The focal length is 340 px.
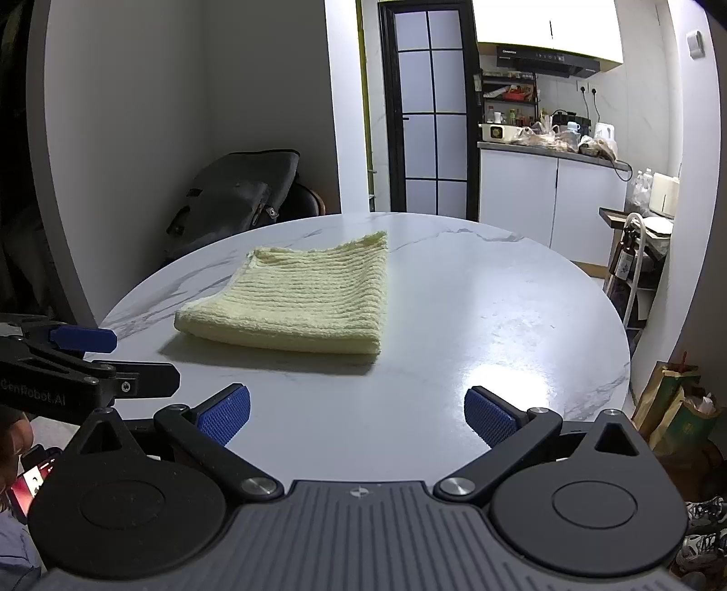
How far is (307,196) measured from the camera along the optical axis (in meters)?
0.903

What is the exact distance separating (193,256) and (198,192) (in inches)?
20.42

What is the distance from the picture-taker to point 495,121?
190.7 cm

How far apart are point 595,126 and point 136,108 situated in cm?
246.6

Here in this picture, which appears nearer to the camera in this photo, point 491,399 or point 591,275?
point 491,399

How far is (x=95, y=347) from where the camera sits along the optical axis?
7.87 inches

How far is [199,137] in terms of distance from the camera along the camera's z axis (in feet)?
3.092

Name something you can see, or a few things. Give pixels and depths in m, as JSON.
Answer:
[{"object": "small cart", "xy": [641, 255], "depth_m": 0.892}]

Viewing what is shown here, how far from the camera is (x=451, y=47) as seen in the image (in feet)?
6.232

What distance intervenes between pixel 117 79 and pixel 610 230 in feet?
8.187

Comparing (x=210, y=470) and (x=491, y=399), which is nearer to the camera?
(x=210, y=470)

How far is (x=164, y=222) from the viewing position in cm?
89.3

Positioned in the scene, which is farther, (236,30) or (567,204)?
(567,204)

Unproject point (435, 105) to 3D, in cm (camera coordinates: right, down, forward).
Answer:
(56.6, -153.6, 219.1)

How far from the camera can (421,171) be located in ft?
8.203

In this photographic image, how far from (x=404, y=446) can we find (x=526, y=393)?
8.9 cm

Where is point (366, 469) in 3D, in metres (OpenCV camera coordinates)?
(0.003, 0.082, 0.157)

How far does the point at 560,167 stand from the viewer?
5.327 ft
